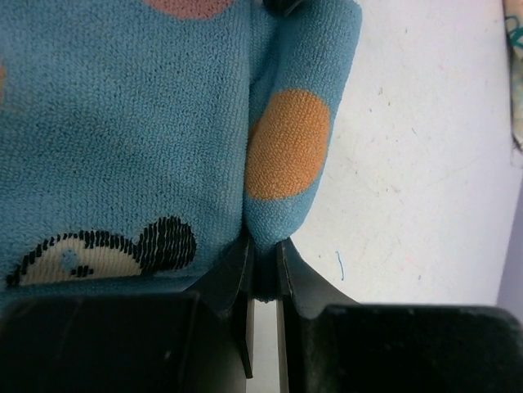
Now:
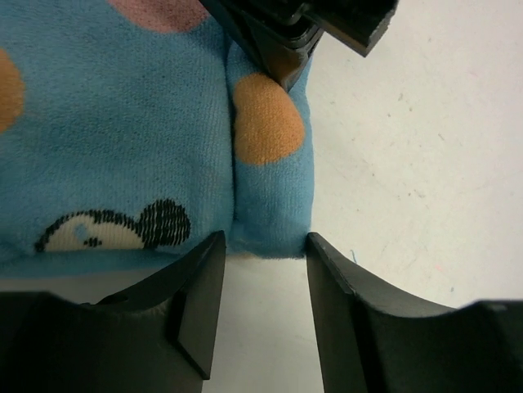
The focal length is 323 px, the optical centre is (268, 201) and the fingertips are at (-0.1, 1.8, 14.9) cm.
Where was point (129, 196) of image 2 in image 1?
[128, 213]
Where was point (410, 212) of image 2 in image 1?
[387, 208]
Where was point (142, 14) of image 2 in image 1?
out of view
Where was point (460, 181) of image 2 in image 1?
[428, 174]
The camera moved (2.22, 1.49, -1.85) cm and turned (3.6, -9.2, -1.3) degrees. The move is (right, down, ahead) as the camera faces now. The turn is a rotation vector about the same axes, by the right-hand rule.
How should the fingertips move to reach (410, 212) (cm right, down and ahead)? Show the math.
Match in image 1: (387, 208)
Lens distortion: small
Corrected for the turn = (387, 208) rotated by (-3.6, 9.2, 1.3) degrees = (450, 233)
Parallax in x = 450 − 410 = 40 px
Pixels from centre = 450 − 268 = 182 px
Depth = (focal length × move right − pixels from centre × move ahead) ÷ parallax = (323 × 2.22 − 182 × (-1.85)) ÷ 40 = (717.06 − (-336.7)) ÷ 40 = 1053.76 ÷ 40 = 26.3 cm
Right of the camera ≈ 11.7 cm
Down from the camera ≈ 0.9 cm
From the fingertips = (right, down, depth) − fingertips = (11.7, 0.9, 26.3) − (-0.1, 1.8, 14.9) = (11.8, -0.9, 11.4) cm
Would the fingertips close on that exact spot? no
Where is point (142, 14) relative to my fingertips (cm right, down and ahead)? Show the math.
Match in image 1: out of view, so can't triangulate
Depth by eye ≈ 13.0 cm
Right of the camera = (x − centre x) × depth ÷ focal length = (142 − 268) × 13.0 ÷ 323 = -5.1 cm
Down from the camera = (y − centre y) × depth ÷ focal length = (14 − 201) × 13.0 ÷ 323 = -7.5 cm
From the fingertips = (right, down, depth) − fingertips = (-5.1, -7.5, 13.0) − (-0.1, 1.8, 14.9) = (-5.0, -9.3, -1.9) cm
Would the fingertips close on that exact spot? no
